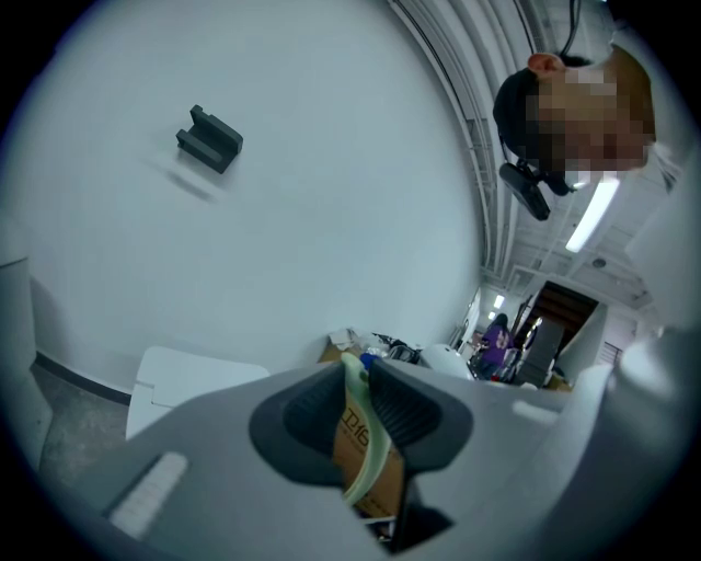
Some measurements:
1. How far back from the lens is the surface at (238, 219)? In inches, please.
17.2in
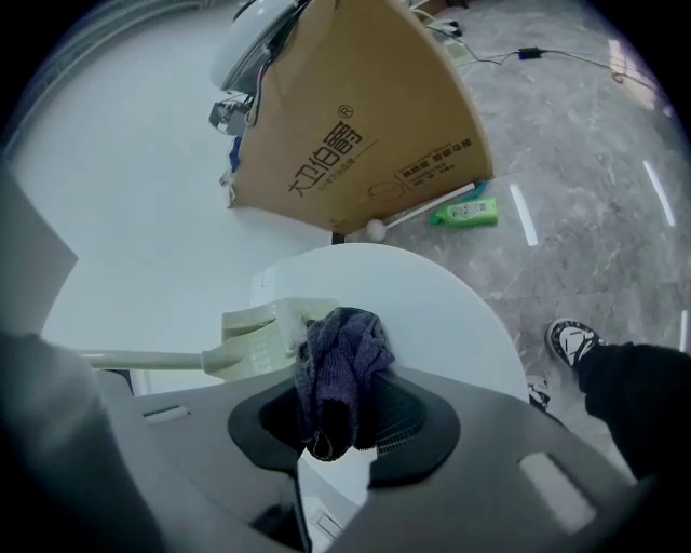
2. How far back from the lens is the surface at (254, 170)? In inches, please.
17.3in
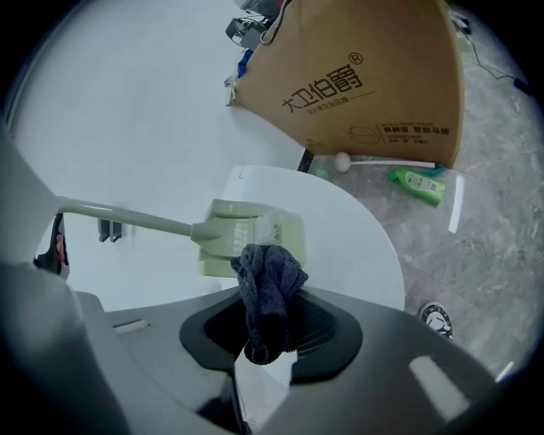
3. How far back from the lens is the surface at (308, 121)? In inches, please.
19.4in
